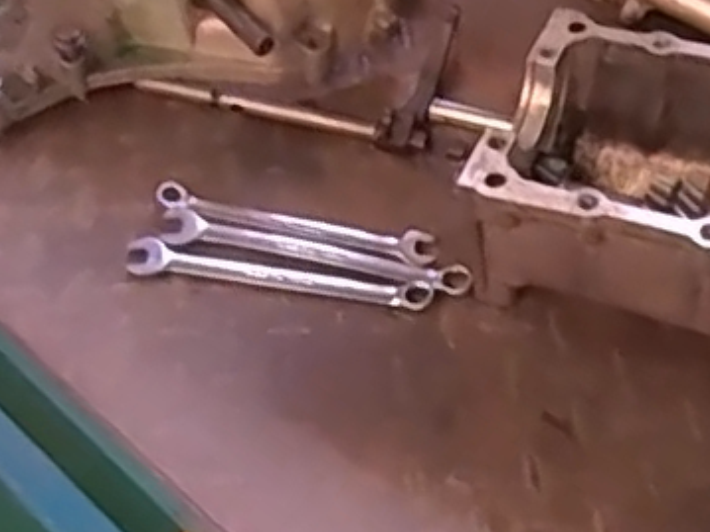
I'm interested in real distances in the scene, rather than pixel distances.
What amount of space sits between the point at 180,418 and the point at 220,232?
0.109 meters

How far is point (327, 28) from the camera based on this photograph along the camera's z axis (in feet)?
2.145

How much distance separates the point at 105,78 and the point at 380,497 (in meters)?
0.302

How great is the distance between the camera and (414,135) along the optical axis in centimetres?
63.2

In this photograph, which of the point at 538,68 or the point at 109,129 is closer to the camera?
the point at 538,68

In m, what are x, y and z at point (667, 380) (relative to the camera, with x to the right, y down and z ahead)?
(0.153, 0.055, 0.558)

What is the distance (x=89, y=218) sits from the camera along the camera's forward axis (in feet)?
2.012

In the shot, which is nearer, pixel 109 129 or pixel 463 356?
pixel 463 356

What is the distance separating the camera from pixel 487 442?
1.758 ft

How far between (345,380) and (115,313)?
0.123m

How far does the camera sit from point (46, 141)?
0.644 meters

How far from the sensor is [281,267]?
0.591 metres

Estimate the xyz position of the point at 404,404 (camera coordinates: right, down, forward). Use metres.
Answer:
(0.024, 0.066, 0.552)

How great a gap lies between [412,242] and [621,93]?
0.135 meters

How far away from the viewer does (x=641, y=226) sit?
485 mm

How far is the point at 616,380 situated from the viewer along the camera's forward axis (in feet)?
1.821

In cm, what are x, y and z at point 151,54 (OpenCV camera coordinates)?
(-12.3, -12.7, 66.3)

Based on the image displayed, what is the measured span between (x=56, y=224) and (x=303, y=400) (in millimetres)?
174

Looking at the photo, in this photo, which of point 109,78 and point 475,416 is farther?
point 109,78

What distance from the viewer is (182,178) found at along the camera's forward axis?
62.4 cm

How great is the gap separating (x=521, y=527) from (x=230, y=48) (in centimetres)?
31.3
